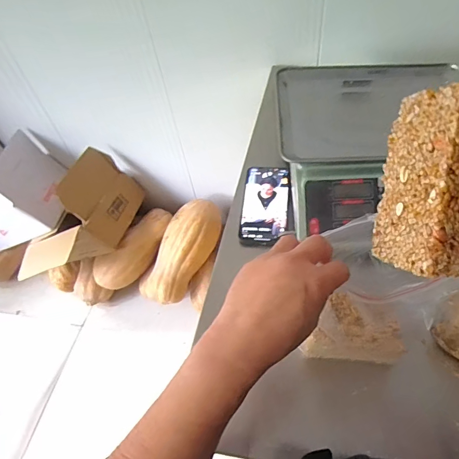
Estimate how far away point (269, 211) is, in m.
0.64
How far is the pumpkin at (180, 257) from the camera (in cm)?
123.5
